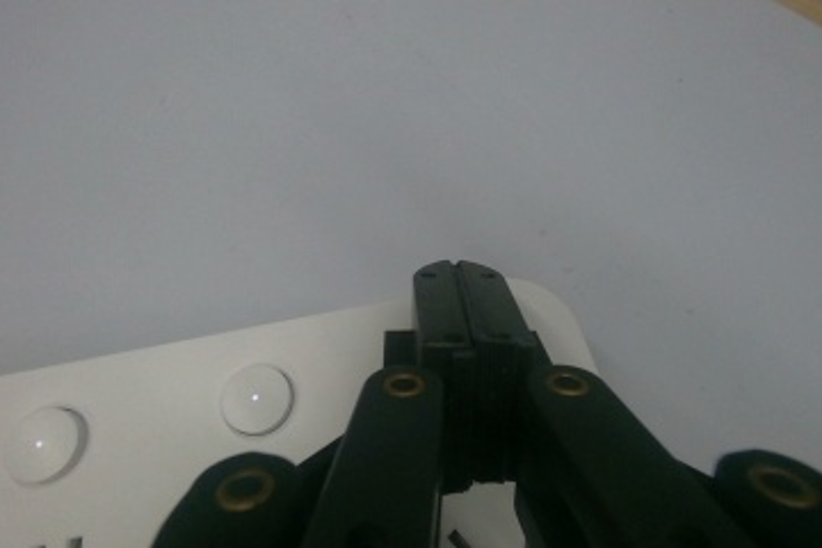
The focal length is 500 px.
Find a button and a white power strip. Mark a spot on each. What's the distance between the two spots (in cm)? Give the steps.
Button: pixel (256, 393), depth: about 10.1 cm
White power strip: pixel (65, 450), depth: about 9.6 cm
Difference in the image plane: about 3.7 cm
Depth difference = 10.1 - 9.6 = 0.5 cm
Total distance = sqrt(difference in the image plane^2 + depth difference^2) = sqrt(3.7^2 + 0.5^2) = 3.7 cm
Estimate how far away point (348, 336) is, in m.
0.11
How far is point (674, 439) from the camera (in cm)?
13.3
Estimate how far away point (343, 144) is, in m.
0.17
